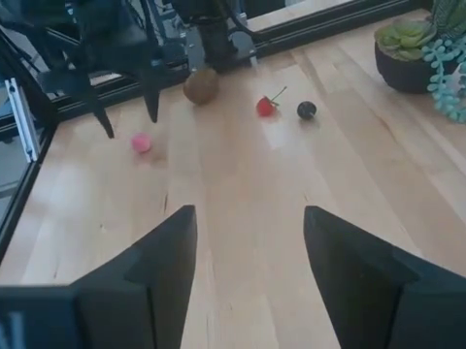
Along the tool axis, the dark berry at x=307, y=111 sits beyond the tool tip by 319 millimeters.
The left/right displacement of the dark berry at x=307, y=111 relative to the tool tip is 103 millimeters to the right.
